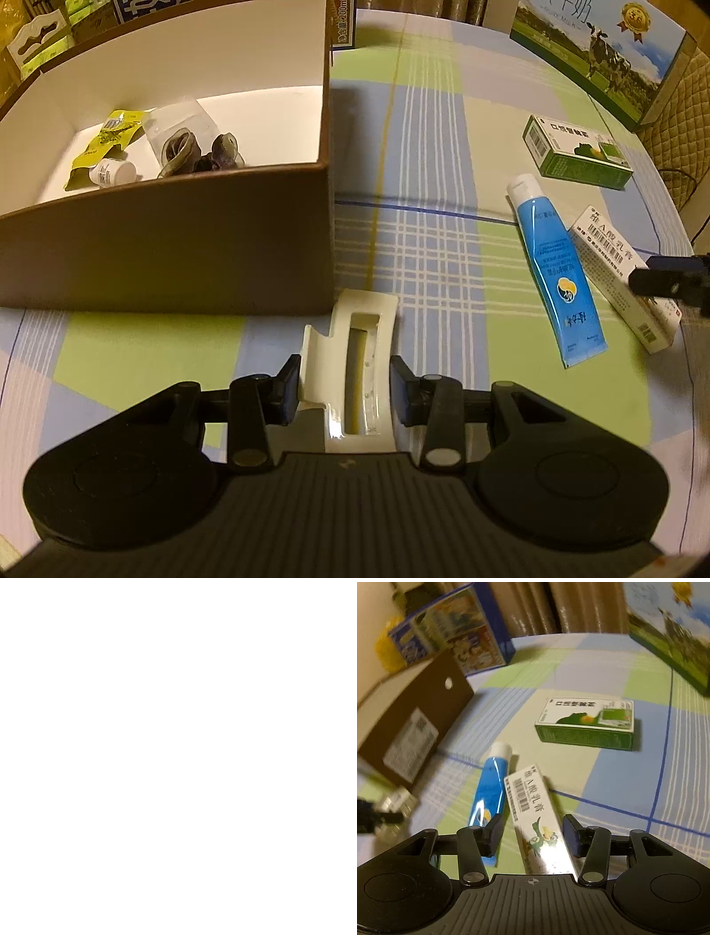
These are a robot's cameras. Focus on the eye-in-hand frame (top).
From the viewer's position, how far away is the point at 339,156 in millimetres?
255

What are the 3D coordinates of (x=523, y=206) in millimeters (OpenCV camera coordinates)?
(129, -54, 213)

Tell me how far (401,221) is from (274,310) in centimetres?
10.8

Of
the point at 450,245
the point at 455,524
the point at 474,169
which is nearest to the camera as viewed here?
the point at 455,524

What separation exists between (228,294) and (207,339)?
4.3 cm

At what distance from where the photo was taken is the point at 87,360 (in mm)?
174

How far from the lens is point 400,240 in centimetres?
22.0

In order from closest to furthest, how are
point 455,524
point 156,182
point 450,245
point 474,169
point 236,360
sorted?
point 455,524 < point 156,182 < point 236,360 < point 450,245 < point 474,169

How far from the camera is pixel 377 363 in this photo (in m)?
0.147

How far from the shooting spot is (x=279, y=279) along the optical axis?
0.494 feet

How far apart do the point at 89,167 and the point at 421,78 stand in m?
0.359

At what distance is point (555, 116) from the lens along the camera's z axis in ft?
1.002

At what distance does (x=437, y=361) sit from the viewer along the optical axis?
18.2 centimetres

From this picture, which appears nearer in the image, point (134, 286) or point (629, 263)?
point (134, 286)

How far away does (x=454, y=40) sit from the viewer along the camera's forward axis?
1.263ft

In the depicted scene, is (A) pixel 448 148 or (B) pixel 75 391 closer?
(B) pixel 75 391

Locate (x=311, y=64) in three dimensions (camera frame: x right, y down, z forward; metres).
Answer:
(-0.035, -0.213, 0.275)

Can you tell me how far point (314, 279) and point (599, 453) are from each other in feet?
0.429

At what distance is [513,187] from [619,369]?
161 mm

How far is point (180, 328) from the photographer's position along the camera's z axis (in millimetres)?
188

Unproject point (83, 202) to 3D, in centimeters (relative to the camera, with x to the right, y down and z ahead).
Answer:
(-9.5, -2.8, 8.8)

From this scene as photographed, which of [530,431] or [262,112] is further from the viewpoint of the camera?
[262,112]

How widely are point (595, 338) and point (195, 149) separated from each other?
12.03 inches
